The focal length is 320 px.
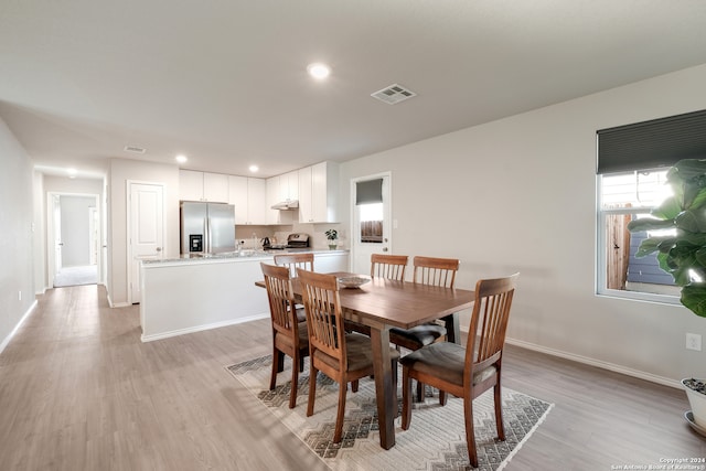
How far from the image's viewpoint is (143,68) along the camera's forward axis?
229 cm

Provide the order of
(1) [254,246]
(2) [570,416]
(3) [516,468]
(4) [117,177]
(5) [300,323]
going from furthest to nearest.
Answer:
(1) [254,246]
(4) [117,177]
(5) [300,323]
(2) [570,416]
(3) [516,468]

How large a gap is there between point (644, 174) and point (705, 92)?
2.12ft

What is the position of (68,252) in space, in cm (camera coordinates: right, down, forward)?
(-877, 51, 977)

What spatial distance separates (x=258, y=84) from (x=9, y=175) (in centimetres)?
342

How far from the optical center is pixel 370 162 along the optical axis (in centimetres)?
498

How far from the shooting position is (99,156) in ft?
15.8

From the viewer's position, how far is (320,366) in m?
1.99

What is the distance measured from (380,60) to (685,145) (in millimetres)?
2373

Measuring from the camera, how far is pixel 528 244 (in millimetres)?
3195

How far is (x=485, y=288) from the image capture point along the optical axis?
5.07ft

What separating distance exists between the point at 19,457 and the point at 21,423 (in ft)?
1.41

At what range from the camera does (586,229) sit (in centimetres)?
283

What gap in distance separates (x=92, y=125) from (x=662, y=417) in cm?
556

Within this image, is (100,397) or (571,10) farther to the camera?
(100,397)

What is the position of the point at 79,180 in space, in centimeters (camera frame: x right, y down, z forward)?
(-604, -122, 700)

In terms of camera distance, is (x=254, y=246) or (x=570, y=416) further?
(x=254, y=246)

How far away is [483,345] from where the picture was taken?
5.54ft

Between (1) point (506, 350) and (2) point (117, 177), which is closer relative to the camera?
(1) point (506, 350)

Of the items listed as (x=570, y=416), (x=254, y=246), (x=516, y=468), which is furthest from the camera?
(x=254, y=246)

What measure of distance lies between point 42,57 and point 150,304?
8.01ft

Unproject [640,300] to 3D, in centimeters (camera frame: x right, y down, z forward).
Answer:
(235, 53, 259)

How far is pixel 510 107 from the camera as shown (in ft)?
10.1
